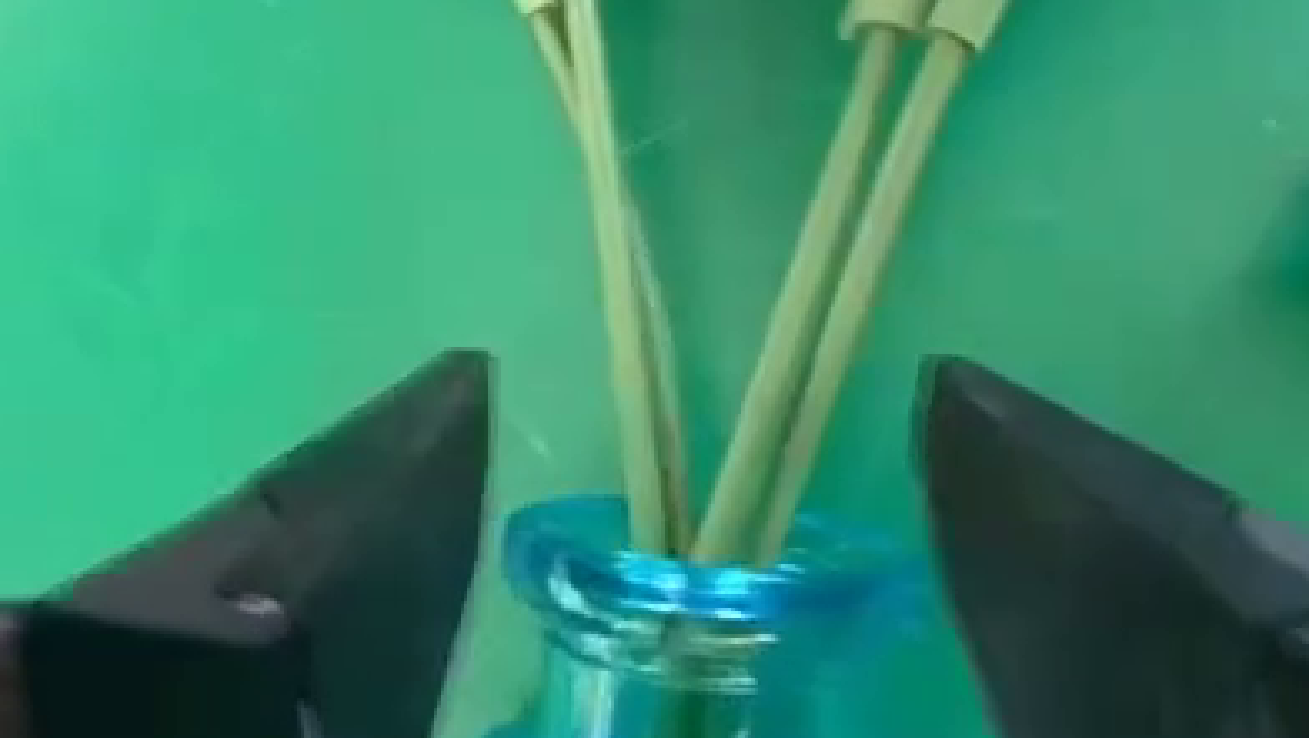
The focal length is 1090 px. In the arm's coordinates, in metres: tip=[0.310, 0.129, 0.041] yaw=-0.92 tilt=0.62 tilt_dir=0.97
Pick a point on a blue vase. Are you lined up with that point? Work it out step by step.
Blue vase: pixel (662, 666)
Where the gripper would land if it went straight down: (725, 428)
Offset right in the picture: about -0.007 m
Offset up in the picture: about -0.027 m
Picture right, in the arm's axes = (cos(yaw), sin(yaw)) = (cos(-0.92), sin(-0.92)) = (0.606, -0.796)
Picture up, in the arm's axes = (-sin(yaw), cos(yaw)) = (0.796, 0.606)
Move = offset right * picture right + offset up * picture up = -0.007 * (0.606, -0.796) + (-0.027) * (0.796, 0.606) = (-0.026, -0.011) m
Target = tip + move = (0.310, 0.129) + (-0.026, -0.011) = (0.284, 0.118) m
Length of the move = sqrt((-0.026)^2 + (-0.011)^2) = 0.028 m
Lined up (within 0.02 m)? 0.028 >= 0.02, so no
